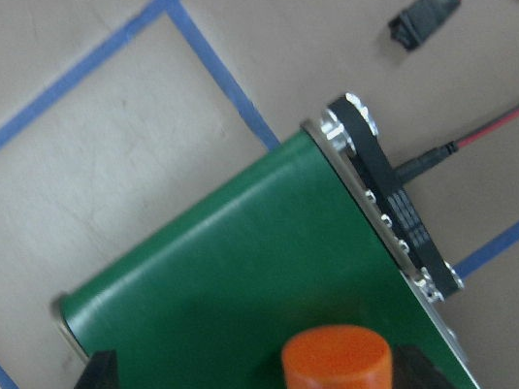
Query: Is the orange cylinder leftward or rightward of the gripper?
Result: right
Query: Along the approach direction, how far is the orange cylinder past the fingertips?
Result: 3cm
